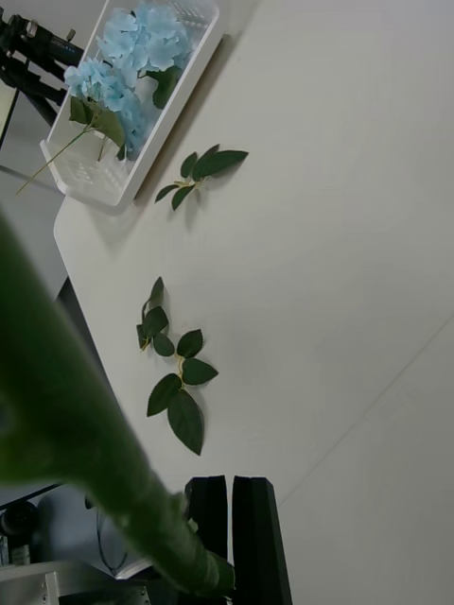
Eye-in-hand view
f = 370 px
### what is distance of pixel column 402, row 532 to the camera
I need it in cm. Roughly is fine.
About 26 centimeters.

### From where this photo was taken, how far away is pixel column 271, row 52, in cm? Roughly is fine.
About 48 centimeters.

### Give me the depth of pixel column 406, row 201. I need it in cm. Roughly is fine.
About 31 centimeters from the camera.

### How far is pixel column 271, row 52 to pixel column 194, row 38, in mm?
Looks like 199 millimeters.

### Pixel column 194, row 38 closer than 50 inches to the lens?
yes

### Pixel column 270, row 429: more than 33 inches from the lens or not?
no

